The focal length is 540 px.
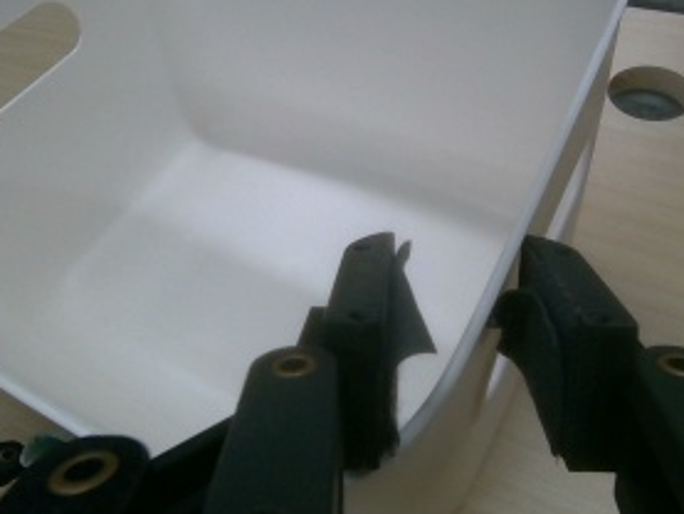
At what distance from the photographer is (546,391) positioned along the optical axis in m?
0.07

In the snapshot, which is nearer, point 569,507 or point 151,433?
point 569,507

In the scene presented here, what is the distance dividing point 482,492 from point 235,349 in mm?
127

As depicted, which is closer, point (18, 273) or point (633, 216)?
point (633, 216)

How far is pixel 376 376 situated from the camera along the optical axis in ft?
0.24

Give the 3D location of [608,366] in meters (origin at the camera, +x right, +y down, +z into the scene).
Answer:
(0.035, 0.015, 0.067)

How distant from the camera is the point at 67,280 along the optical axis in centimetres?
30.5

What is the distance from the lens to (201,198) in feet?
1.04

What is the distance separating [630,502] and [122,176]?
1.006ft

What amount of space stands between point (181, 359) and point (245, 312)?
0.04 meters

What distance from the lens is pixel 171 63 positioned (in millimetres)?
314

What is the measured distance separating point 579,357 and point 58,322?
283mm

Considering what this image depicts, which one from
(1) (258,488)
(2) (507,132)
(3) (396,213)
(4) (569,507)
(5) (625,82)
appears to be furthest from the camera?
(5) (625,82)

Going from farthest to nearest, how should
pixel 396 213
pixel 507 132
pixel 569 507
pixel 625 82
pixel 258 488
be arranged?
1. pixel 625 82
2. pixel 396 213
3. pixel 507 132
4. pixel 569 507
5. pixel 258 488

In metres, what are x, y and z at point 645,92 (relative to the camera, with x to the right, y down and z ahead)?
(0.189, -0.102, 0.310)

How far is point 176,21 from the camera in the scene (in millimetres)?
300

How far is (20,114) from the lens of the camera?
0.27 metres

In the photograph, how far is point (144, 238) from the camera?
0.31 metres

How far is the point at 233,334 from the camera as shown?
26.5 cm

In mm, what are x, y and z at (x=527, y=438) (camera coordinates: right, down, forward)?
(75, 74, 212)

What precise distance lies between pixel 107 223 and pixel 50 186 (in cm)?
3.5

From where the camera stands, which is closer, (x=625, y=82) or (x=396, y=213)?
(x=396, y=213)

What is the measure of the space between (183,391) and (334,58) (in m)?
0.17
